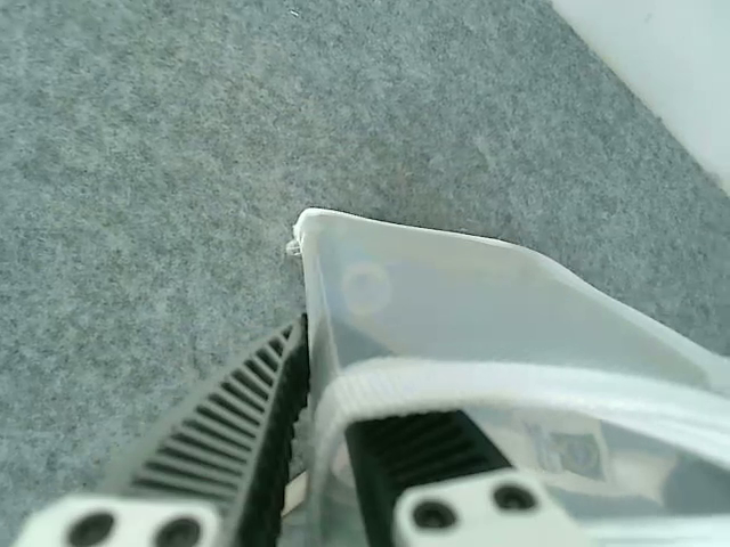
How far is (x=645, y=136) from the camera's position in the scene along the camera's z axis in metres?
0.362

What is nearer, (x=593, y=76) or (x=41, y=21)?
(x=41, y=21)

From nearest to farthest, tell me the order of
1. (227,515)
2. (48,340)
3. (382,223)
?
1. (227,515)
2. (48,340)
3. (382,223)

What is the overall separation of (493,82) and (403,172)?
0.291 ft

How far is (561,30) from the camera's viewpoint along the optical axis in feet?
1.128

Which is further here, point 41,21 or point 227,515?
point 41,21

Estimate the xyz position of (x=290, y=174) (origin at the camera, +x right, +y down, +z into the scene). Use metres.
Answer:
(-0.039, -0.056, 0.275)

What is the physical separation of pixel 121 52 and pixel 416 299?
0.190m

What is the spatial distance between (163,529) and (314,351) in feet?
0.224

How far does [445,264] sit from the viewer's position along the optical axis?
0.934 ft

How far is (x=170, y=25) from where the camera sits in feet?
0.856

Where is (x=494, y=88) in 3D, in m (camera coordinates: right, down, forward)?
(0.082, -0.120, 0.324)

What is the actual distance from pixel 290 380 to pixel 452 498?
4.9 cm

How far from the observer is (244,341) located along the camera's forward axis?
0.258 metres

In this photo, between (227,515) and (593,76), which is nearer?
(227,515)

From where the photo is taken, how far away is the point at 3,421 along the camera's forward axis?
22.2 cm

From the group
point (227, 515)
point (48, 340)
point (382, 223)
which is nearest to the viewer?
point (227, 515)

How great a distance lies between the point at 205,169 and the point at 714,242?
35.5 cm

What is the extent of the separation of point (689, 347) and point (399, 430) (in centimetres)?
33.7

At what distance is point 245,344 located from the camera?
258 mm

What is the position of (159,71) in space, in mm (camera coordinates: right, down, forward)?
(-102, -103, 257)

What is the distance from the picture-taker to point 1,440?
0.726 ft

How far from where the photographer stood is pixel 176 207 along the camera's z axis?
0.254m
